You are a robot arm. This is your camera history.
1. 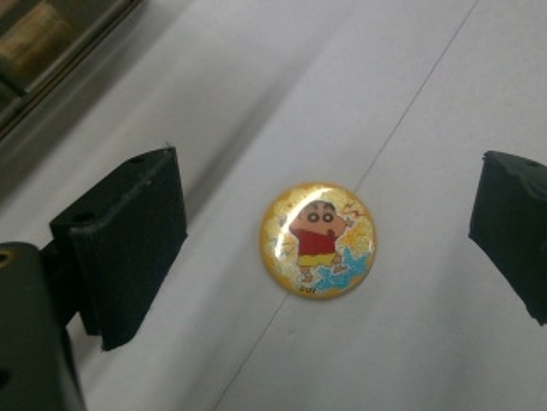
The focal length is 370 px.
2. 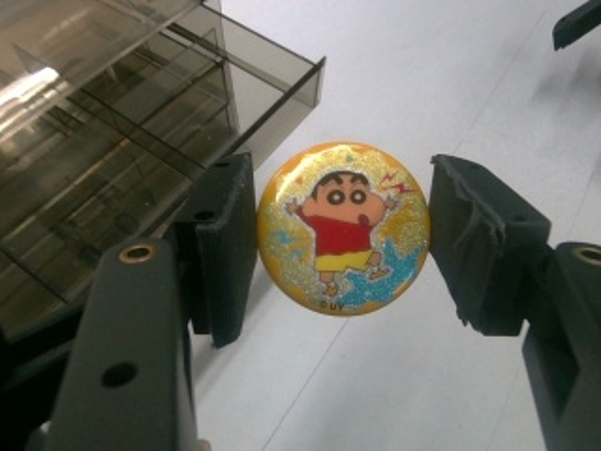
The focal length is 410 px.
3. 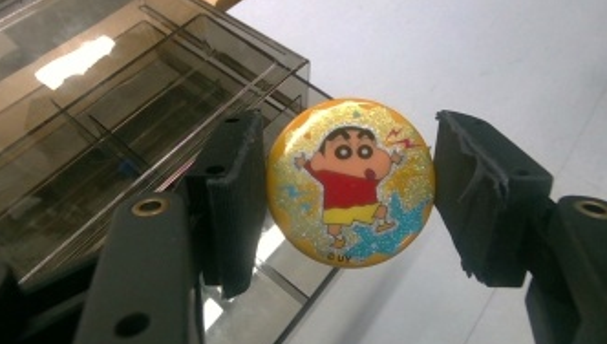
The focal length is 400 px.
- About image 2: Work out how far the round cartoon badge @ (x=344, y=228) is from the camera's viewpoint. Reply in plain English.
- I'd estimate 9.2 cm.
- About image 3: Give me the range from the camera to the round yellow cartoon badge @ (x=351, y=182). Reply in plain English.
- 9.1 cm or so.
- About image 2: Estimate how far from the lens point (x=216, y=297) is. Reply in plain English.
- It's roughly 7.6 cm from the lens.
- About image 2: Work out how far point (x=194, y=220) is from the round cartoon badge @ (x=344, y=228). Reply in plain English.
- roughly 3.4 cm
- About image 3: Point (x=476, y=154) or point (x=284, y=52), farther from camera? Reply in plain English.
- Point (x=284, y=52), by depth.
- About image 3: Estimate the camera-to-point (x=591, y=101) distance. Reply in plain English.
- It's about 30.5 cm away.
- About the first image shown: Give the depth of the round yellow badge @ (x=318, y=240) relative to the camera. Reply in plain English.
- Roughly 13.8 cm.
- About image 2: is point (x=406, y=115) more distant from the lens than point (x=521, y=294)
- yes
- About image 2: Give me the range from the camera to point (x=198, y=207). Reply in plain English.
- About 7.9 cm.
